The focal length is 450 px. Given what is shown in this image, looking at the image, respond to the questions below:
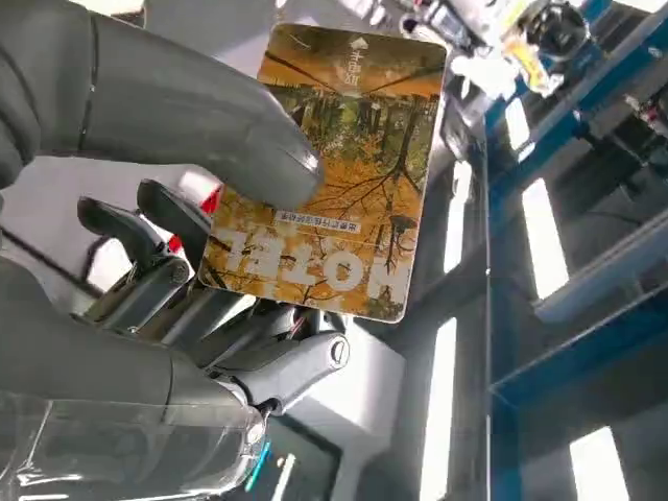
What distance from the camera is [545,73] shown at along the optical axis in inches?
74.75

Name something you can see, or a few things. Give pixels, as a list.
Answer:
- card (338,177)

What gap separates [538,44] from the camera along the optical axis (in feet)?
6.378

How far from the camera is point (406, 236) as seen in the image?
117mm

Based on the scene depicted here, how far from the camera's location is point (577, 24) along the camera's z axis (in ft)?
6.278
